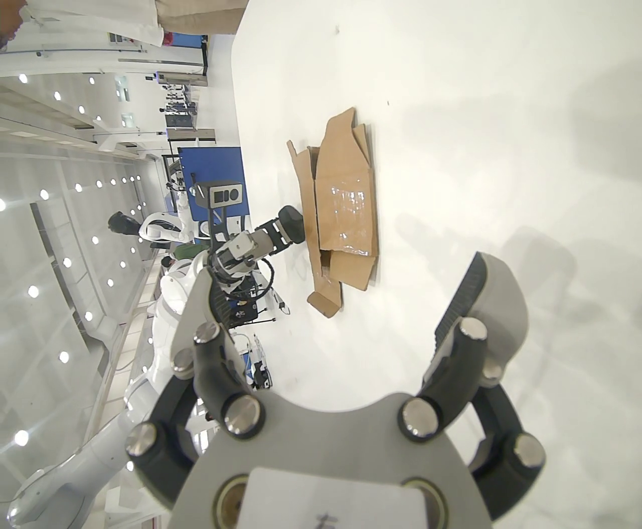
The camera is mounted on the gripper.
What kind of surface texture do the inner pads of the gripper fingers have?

Ridged

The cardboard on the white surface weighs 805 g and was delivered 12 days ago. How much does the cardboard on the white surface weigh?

The cardboard weighs 805 g.

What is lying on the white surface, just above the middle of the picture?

A flattened cardboard box

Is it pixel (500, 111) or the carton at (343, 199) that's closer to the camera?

Pixel (500, 111)

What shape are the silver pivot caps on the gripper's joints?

Round

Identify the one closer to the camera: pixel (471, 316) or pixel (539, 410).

Pixel (471, 316)

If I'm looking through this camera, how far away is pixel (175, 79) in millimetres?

4575 mm

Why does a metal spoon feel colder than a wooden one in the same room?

Metal conducts heat away from your hand faster than wood does.

